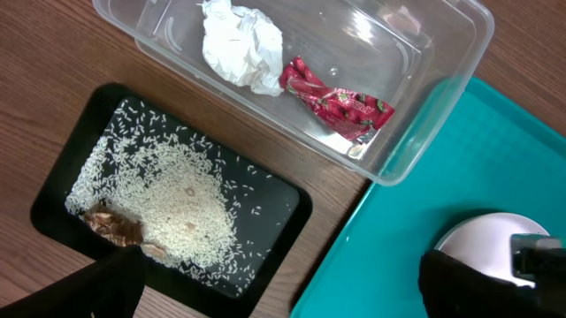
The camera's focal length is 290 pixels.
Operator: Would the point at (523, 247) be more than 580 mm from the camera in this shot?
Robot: No.
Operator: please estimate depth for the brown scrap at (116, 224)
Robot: 339 mm.
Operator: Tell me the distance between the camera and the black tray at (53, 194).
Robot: 341 mm.
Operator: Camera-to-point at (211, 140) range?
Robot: 349 mm.
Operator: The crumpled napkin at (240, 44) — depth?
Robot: 304 mm.
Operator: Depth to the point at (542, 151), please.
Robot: 378 mm.
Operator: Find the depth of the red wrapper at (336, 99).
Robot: 317 mm.
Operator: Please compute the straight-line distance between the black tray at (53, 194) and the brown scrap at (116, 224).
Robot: 85 mm.
